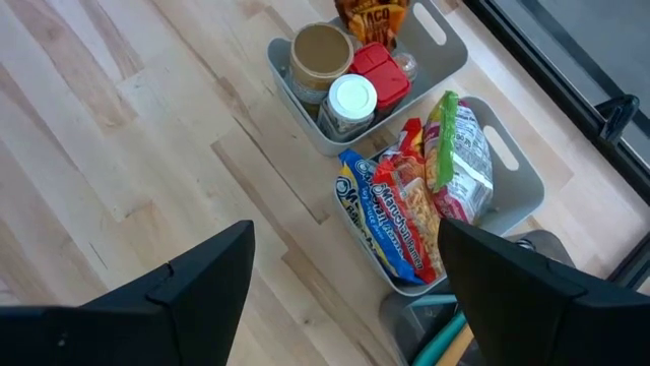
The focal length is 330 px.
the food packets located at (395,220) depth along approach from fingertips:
16.6 centimeters
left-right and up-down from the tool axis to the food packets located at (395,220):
right: 5.3 centimeters, down: 7.9 centimeters
